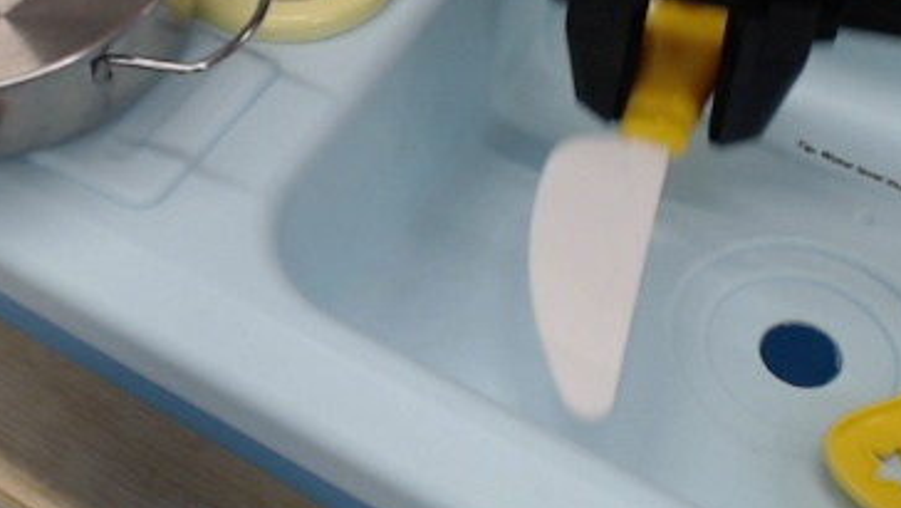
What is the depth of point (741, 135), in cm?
35.6
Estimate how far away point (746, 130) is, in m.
0.354
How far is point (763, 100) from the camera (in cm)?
34.4
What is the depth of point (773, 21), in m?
0.325
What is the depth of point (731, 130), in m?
0.356
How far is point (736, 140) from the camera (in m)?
0.358
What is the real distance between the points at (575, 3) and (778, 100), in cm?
5.2
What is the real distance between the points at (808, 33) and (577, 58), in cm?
5.3
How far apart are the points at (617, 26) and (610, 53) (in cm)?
1.0
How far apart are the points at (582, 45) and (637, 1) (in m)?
0.018
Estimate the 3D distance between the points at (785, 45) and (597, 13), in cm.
4.1
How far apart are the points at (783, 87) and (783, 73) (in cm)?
0.5
